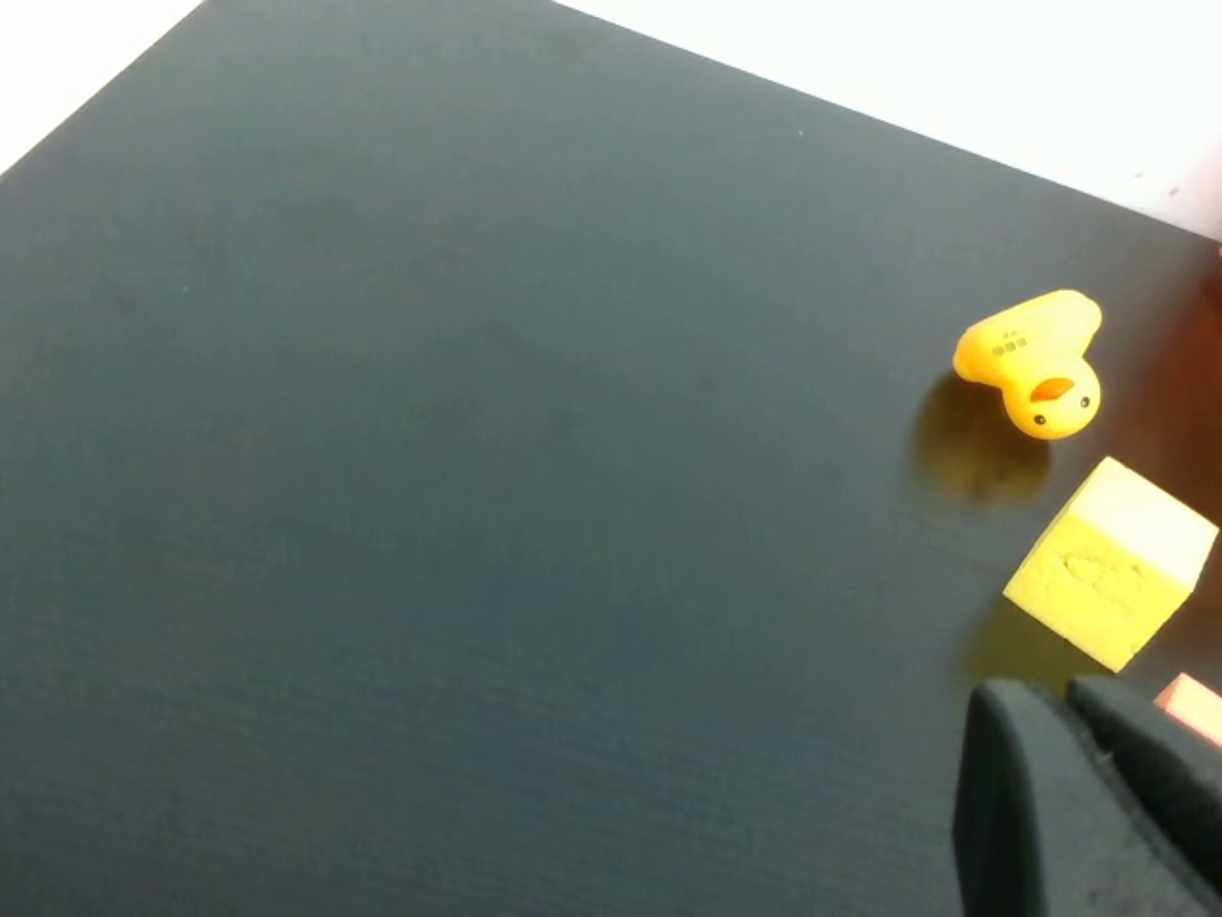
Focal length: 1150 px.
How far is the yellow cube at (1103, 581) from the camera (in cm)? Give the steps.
Actual size ~ 4.9 cm
Endpoints: (1065, 638), (1165, 491)
Apparent size = sqrt((1165 - 1065)**2 + (638 - 491)**2) = 178 px
Depth = focal length * actual size / apparent size = 1150 * 4.9 / 178 = 31.7 cm
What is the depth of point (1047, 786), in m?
0.088
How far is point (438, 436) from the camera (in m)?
0.313
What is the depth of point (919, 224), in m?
0.499
